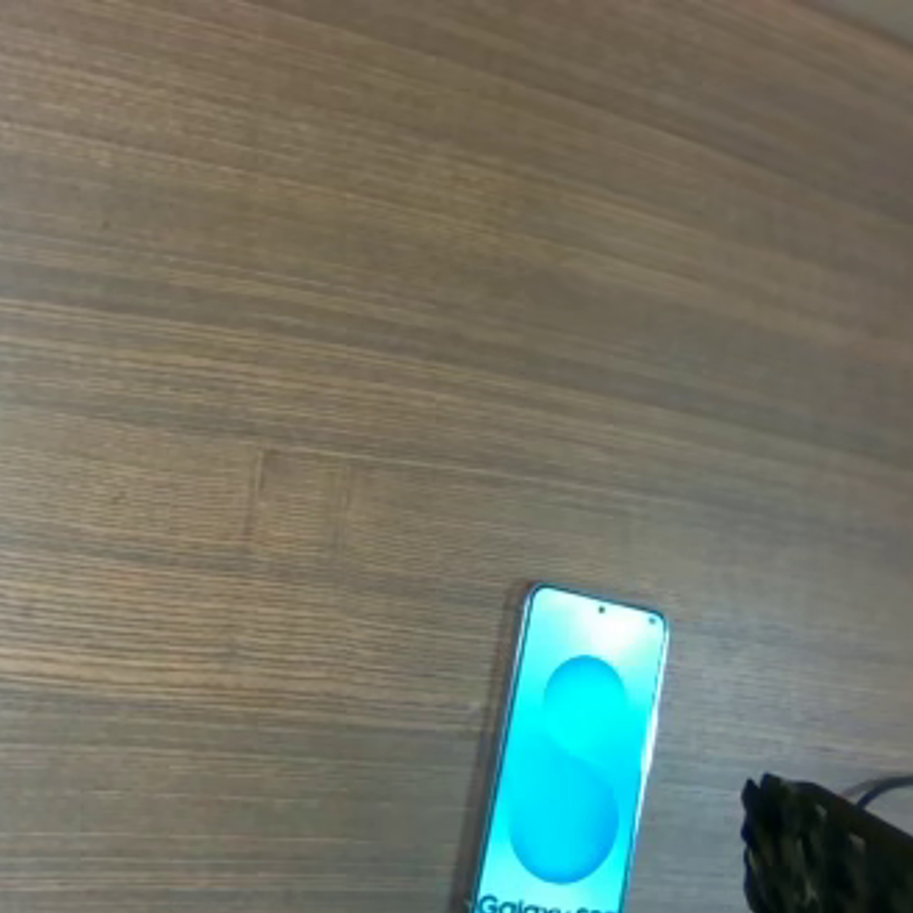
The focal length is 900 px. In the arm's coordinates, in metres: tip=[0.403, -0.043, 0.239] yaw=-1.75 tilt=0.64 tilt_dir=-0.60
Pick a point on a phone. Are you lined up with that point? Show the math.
Phone: at (589, 650)
Going straight down, the gripper lands at: (142, 665)
Offset right in the image ~ 0.188 m
Offset up in the image ~ 0.006 m
Image right, in the arm's axes = (cos(yaw), sin(yaw)) = (cos(-1.75), sin(-1.75)) = (-0.178, -0.984)
Image up, in the arm's axes = (-sin(yaw), cos(yaw)) = (0.984, -0.178)
Move = offset right * image right + offset up * image up = 0.188 * (-0.178, -0.984) + 0.006 * (0.984, -0.178) = (-0.028, -0.186) m
Goal = tip + move = (0.403, -0.043) + (-0.028, -0.186) = (0.375, -0.229) m
Distance to move = sqrt((-0.028)**2 + (-0.186)**2) = 0.188 m
Lined up (within 0.02 m)? 0.188 >= 0.02, so no
